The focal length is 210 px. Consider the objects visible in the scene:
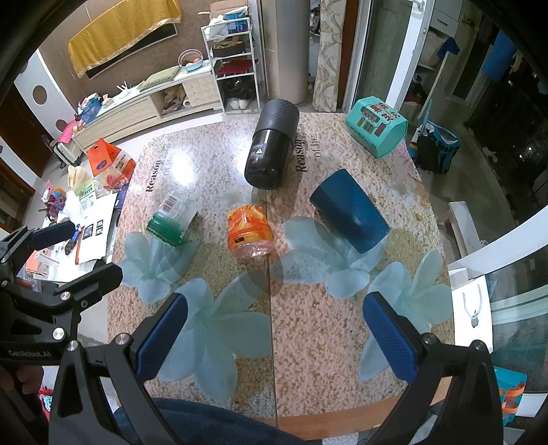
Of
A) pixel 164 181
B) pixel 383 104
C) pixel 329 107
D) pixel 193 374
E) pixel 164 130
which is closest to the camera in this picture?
pixel 193 374

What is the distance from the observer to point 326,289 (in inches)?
11.41

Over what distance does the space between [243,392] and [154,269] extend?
0.800ft

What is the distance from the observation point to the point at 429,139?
3.326ft

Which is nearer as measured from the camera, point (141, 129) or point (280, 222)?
point (280, 222)

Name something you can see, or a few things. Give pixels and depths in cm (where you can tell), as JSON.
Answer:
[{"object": "green band", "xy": [169, 222]}, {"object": "big black cylinder", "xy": [271, 148], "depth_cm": 30.6}, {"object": "orange-labelled cup", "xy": [249, 231], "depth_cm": 25.9}, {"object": "teal carton", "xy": [376, 127], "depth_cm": 30.7}]

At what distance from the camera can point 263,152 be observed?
0.303 metres

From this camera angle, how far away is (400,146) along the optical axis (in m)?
0.385

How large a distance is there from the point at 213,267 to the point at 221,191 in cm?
13.5

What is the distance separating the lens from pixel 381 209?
33.2 centimetres

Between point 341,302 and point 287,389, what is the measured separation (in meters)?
0.151

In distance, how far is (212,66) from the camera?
1113 mm

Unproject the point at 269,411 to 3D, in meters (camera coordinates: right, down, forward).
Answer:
(-0.011, 0.260, 0.224)

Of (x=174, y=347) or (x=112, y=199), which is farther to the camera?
(x=112, y=199)

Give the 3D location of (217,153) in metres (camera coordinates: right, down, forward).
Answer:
(-0.121, -0.163, 0.396)

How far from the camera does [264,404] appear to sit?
0.230m

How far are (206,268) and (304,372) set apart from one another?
0.700 ft

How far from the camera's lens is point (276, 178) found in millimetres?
313
